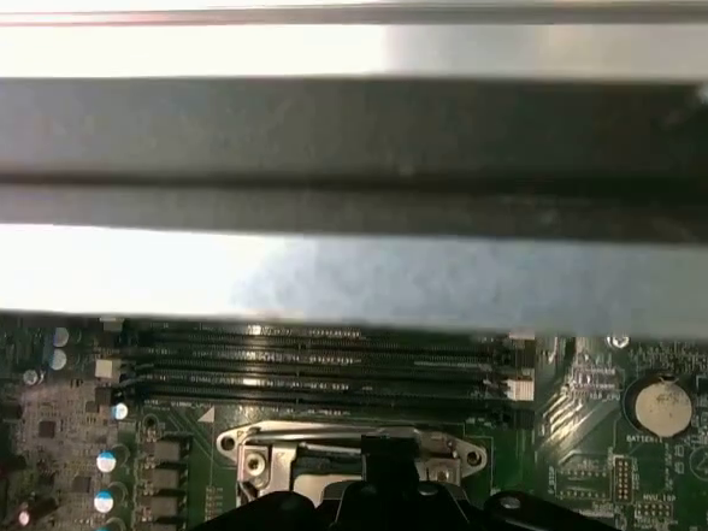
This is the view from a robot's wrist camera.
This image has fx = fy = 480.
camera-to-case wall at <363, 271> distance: 36 mm.
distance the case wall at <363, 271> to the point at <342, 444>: 159 mm.
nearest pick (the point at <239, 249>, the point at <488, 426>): The point at <239, 249>.
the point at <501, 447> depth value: 178 mm.
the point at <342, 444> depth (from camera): 180 mm.
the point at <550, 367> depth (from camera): 179 mm.
